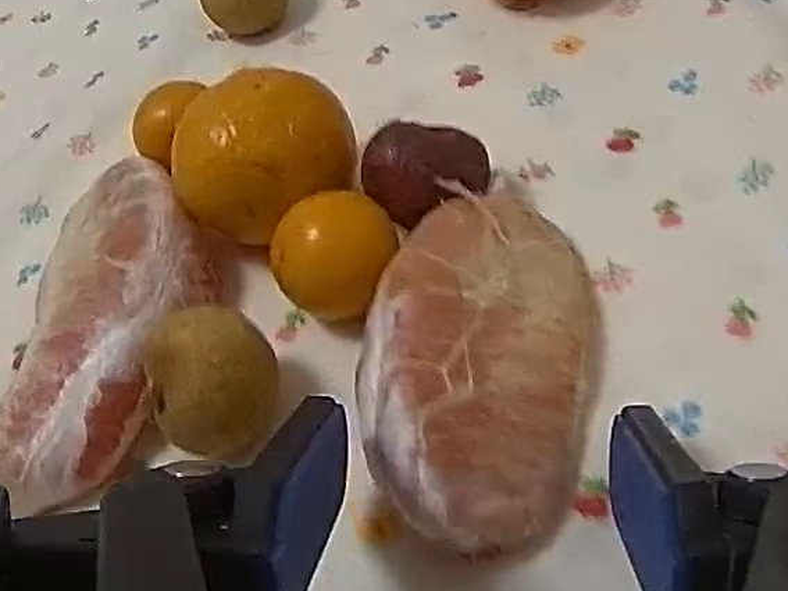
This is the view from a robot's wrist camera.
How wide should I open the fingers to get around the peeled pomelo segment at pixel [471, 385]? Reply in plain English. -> 40 millimeters
